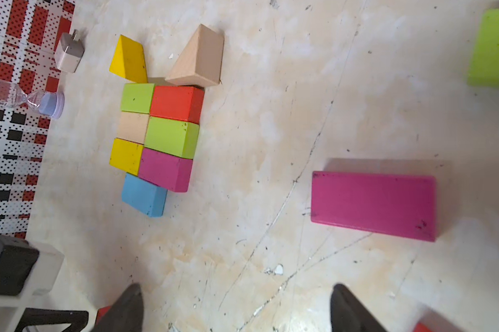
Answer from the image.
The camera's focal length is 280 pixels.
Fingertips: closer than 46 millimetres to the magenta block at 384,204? No.
